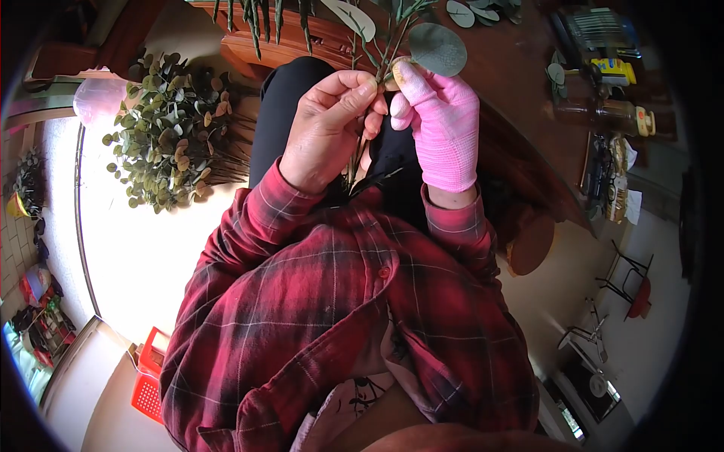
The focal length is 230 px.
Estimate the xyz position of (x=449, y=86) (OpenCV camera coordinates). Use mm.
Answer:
(93, -122, 161)

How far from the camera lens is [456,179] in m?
0.188

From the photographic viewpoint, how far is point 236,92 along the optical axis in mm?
646

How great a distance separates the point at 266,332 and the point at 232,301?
52 millimetres

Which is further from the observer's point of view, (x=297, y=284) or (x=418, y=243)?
(x=418, y=243)

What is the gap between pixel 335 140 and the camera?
7.76 inches

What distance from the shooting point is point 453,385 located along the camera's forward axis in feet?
0.384

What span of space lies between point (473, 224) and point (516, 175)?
48.6cm

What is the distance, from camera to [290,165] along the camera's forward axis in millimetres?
206

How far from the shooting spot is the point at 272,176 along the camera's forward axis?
0.222 meters

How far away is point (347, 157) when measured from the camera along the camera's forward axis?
22.8cm

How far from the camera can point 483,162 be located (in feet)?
2.008

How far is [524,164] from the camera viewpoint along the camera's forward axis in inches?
17.51

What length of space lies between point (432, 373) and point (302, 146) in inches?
8.27

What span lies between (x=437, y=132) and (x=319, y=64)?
0.267 meters

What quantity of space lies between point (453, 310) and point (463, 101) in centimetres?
18.6

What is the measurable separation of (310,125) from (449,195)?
14.8 cm

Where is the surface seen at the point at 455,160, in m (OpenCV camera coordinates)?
(0.095, -0.055, 0.176)

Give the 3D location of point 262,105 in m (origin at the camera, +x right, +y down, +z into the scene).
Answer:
(-0.134, -0.199, 0.332)
